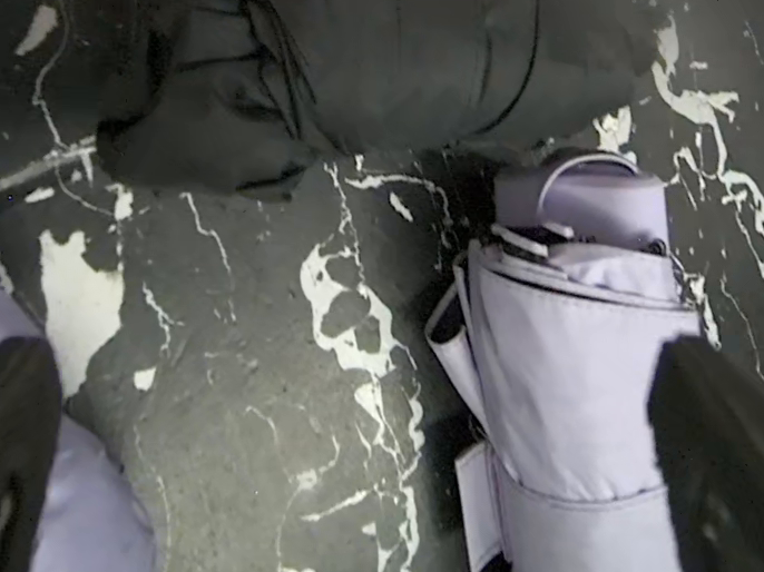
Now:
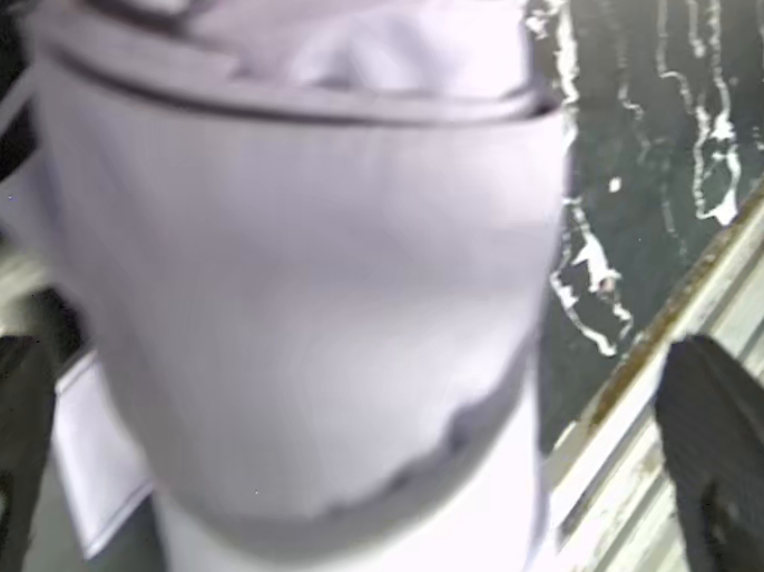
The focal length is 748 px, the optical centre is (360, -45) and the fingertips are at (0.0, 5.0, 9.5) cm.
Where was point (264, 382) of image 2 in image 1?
[582, 416]
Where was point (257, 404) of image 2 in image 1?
[580, 427]
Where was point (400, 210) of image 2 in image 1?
[630, 342]
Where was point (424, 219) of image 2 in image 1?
[640, 347]
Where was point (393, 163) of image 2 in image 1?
[627, 320]
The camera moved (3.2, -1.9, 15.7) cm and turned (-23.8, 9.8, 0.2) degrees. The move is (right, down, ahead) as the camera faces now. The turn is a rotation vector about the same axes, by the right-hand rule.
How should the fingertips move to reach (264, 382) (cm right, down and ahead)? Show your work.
Same point in image 1: (582, 416)
Lens distortion: small, but non-square pixels can throw off triangulation
Depth: about 7.9 cm
Right of the camera: about -1.0 cm
Down from the camera: about 4.2 cm
Offset = (right, down, depth) - fingertips = (-1.0, 4.2, 7.9) - (0.0, 5.0, 9.5) = (-1.0, -0.8, -1.6) cm
Is that point where the fingertips would close? maybe
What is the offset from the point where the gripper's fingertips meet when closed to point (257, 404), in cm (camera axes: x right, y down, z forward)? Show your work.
Same point in image 1: (580, 427)
Lens distortion: small, but non-square pixels can throw off triangulation
Depth: about 8.0 cm
Right of the camera: about -1.1 cm
Down from the camera: about 4.5 cm
Offset = (right, down, depth) - fingertips = (-1.1, 4.5, 8.0) - (0.0, 5.0, 9.5) = (-1.1, -0.5, -1.5) cm
Is that point where the fingertips would close? maybe
